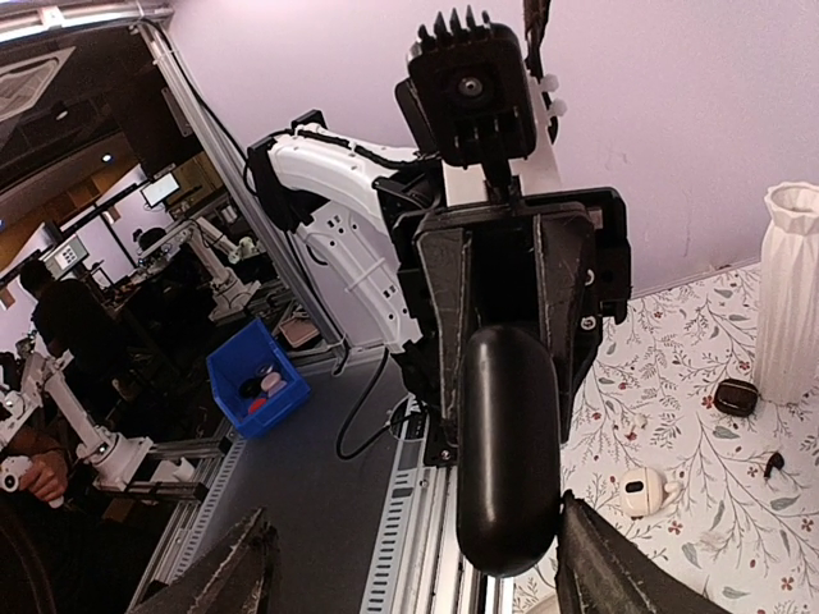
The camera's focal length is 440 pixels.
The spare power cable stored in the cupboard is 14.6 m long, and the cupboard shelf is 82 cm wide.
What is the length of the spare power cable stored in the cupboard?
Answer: The spare power cable is 14.6 m long.
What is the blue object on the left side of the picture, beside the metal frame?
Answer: A blue plastic bin
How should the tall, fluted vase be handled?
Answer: Gently, keeping it upright
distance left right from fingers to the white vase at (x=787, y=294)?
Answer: 35 centimeters right.
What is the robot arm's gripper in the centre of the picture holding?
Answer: A smooth black object with rounded ends
